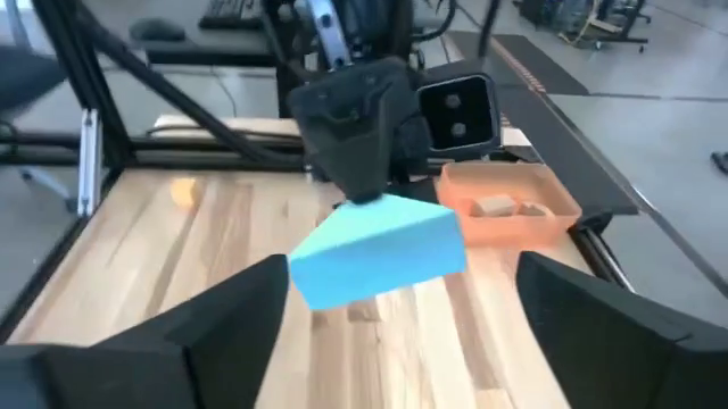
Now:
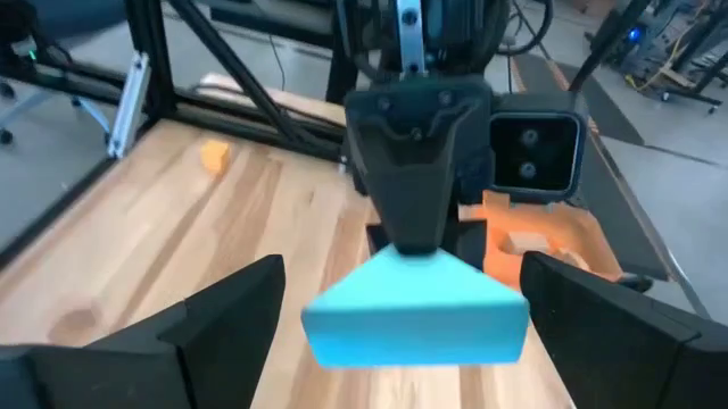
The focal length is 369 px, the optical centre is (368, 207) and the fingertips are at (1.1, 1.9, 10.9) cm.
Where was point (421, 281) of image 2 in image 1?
[376, 217]
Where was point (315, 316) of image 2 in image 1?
[298, 261]
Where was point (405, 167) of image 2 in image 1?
[347, 140]
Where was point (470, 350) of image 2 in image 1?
[425, 262]
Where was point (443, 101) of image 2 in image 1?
[368, 83]
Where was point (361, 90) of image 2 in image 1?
[299, 88]
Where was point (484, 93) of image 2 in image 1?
[400, 69]
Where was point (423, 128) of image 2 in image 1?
[359, 109]
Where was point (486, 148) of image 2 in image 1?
[417, 116]
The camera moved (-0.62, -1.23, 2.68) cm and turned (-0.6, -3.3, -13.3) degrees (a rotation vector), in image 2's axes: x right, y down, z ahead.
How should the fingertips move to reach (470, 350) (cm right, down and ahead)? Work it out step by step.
Match in image 1: (425, 262)
Lens distortion: small
Corrected for the turn = (425, 262) rotated by (0.6, 3.3, 13.3) degrees = (433, 273)
Parallax in y = 273 - 350 = -77 px
Pixels from centre = 273 - 207 = 66 px
Depth = (focal length · move down - pixels from centre · move ahead) / parallax = (369 · (-1.23) - 66 · 2.68) / (-77) = (-453.87 - 176.88) / (-77) = -630.75 / (-77) = 8.2 cm
Right of the camera = (x - centre x) · depth / focal length = (470 - 368) · 8.2 / 369 = 2.3 cm
Down from the camera = (y - centre y) · depth / focal length = (350 - 207) · 8.2 / 369 = 3.2 cm
From the fingertips = (right, down, depth) - fingertips = (2.3, 3.2, 8.2) - (1.1, 1.9, 10.9) = (1.2, 1.3, -2.7) cm
If I closed now, would that point be between the fingertips? maybe
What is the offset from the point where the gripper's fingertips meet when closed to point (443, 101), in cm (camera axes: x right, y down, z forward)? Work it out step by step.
Match in image 1: (368, 83)
Lens distortion: small
Corrected for the turn = (368, 83) rotated by (0.6, 3.3, 13.3) degrees = (418, 84)
Parallax in x = 418 - 443 = -25 px
Pixels from centre = 418 - 368 = 50 px
Depth = (focal length · move right - pixels from centre · move ahead) / parallax = (369 · (-0.62) - 50 · 2.68) / (-25) = (-228.78 - 134) / (-25) = -362.78 / (-25) = 14.5 cm
Right of the camera = (x - centre x) · depth / focal length = (443 - 368) · 14.5 / 369 = 2.9 cm
Down from the camera = (y - centre y) · depth / focal length = (101 - 207) · 14.5 / 369 = -4.2 cm
From the fingertips = (right, down, depth) - fingertips = (2.9, -4.2, 14.5) - (1.1, 1.9, 10.9) = (1.8, -6.1, 3.6) cm
If I closed now, would that point be between the fingertips? no
